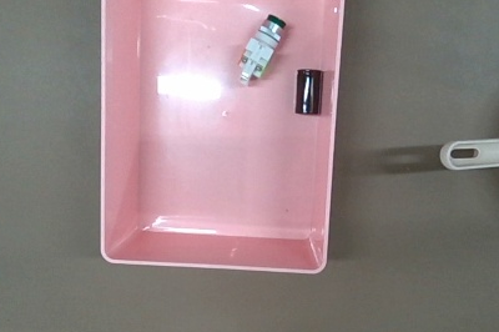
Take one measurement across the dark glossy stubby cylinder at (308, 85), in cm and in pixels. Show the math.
Actual size: about 5.2 cm
Edges: (307, 114), (310, 69)
Size in the image = sqrt((310 - 307)^2 + (114 - 69)^2) = 45 px
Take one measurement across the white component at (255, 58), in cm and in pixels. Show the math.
Actual size: about 8.3 cm
Edges: (243, 83), (276, 17)
Size in the image = sqrt((276 - 243)^2 + (83 - 17)^2) = 74 px
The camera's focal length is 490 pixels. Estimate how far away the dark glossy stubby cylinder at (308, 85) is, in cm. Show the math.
Depth = focal length * actual size / size in the image = 490 * 5.2 / 45 = 56.6 cm
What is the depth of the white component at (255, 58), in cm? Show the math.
Depth = focal length * actual size / size in the image = 490 * 8.3 / 74 = 55.0 cm
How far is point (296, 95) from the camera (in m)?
0.583
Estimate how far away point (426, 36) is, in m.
0.575
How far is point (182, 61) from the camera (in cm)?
58.4
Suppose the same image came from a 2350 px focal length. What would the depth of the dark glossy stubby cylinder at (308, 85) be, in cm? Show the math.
Depth = focal length * actual size / size in the image = 2350 * 5.2 / 45 = 271.6 cm
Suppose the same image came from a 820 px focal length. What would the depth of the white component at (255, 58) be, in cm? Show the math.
Depth = focal length * actual size / size in the image = 820 * 8.3 / 74 = 92.0 cm
